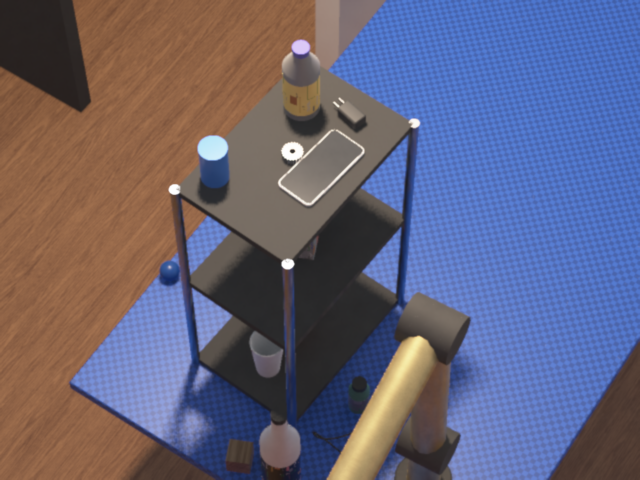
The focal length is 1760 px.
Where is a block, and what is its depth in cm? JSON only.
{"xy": [239, 456], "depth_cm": 342.8}
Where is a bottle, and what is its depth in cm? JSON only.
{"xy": [301, 83], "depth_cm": 303.2}
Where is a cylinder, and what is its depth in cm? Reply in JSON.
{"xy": [213, 161], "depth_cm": 298.1}
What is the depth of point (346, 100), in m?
3.150
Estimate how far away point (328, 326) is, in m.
3.614
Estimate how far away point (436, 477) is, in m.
3.356
